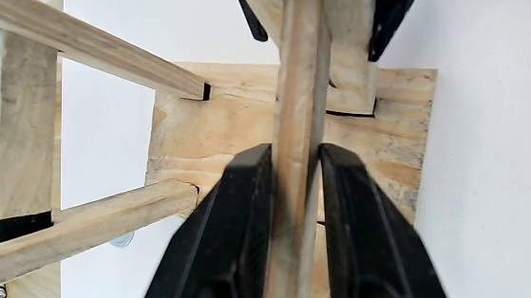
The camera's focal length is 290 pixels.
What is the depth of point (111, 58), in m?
0.156
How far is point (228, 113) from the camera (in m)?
0.228
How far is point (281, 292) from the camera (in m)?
0.085
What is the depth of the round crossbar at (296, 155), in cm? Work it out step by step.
Real size ≈ 1.3 cm
Opposite edges: (272, 154), (315, 156)
Size in the image = √((315 - 272)² + (156 - 154)²) = 43 px
Distance = focal length × real size / size in the image = 290 × 1.3 / 43 = 8.8 cm
